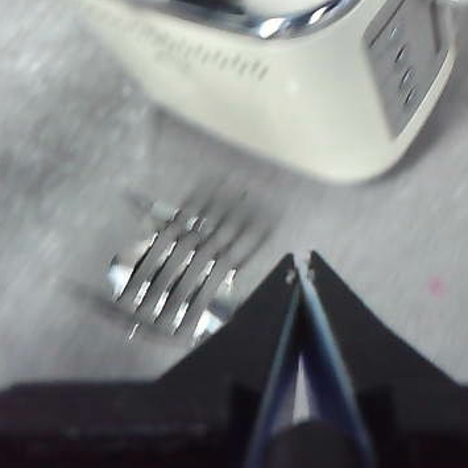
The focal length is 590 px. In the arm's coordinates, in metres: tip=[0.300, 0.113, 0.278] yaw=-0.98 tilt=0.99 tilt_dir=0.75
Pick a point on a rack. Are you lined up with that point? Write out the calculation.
Rack: pixel (175, 268)
Where the gripper would land, going straight down: (408, 464)
Error right in the image ≈ -0.159 m
Error up in the image ≈ 0.132 m
Image right, in the arm's axes = (cos(yaw), sin(yaw)) = (cos(-0.98), sin(-0.98)) = (0.557, -0.830)
Image up, in the arm's axes = (-sin(yaw), cos(yaw)) = (0.830, 0.557)
Move = error right · image right + error up · image up = -0.159 · (0.557, -0.830) + 0.132 · (0.830, 0.557) = (0.021, 0.205) m
Goal = tip + move = (0.300, 0.113) + (0.021, 0.205) = (0.321, 0.318) m
Distance to move = √(0.021² + 0.205²) = 0.206 m
Lined up (within 0.02 m)? 0.206 ≥ 0.02, so no
